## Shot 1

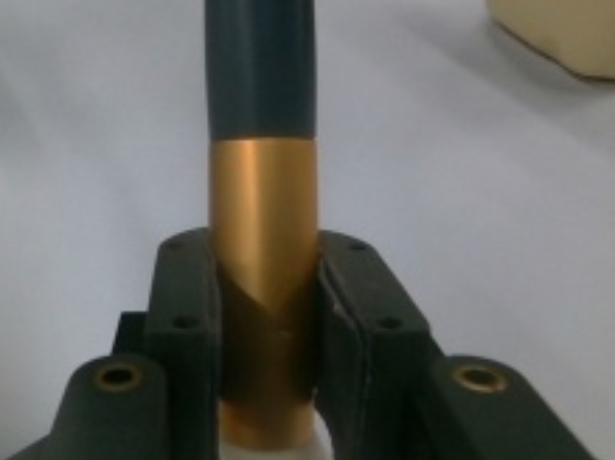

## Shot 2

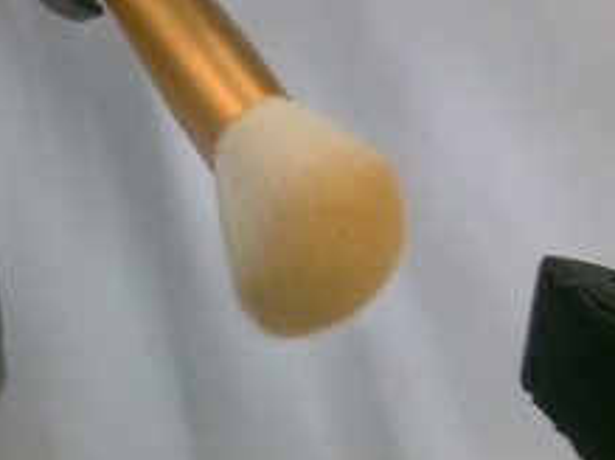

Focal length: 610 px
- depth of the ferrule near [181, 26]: 0.105m
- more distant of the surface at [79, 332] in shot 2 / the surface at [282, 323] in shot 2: The surface at [79, 332] in shot 2
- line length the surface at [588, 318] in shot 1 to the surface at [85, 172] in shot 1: 0.197m
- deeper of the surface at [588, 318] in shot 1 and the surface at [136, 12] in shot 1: The surface at [136, 12] in shot 1
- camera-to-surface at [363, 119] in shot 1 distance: 0.268m
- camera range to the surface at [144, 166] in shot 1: 0.257m
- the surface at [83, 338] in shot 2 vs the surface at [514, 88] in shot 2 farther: The surface at [514, 88] in shot 2
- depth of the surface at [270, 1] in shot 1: 0.075m
